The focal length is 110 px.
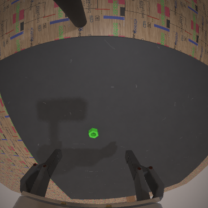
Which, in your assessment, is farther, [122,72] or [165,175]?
[165,175]

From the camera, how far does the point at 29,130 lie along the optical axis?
7.12 inches

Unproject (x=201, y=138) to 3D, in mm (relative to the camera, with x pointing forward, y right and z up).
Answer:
(246, 339, -94)

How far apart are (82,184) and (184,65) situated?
0.47 m

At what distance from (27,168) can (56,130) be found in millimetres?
2018

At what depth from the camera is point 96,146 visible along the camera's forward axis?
21.4 centimetres

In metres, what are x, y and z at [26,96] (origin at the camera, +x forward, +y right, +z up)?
(0.149, -0.131, 0.020)

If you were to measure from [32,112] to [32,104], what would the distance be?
0.02m

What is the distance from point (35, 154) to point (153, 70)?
0.33 metres

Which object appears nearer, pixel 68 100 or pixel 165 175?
pixel 68 100

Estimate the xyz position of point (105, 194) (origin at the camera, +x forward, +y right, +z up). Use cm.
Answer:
(39.7, 1.1, -45.1)

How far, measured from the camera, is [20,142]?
99.9cm

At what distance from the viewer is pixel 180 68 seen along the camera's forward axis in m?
0.15

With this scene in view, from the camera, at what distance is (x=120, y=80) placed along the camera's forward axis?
0.15 meters

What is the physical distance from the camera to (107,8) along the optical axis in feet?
1.76

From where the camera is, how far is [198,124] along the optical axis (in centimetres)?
21.3

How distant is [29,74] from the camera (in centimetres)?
13.4

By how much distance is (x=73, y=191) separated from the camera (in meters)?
0.36

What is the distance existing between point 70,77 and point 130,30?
2.363 feet

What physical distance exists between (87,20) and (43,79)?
691 mm
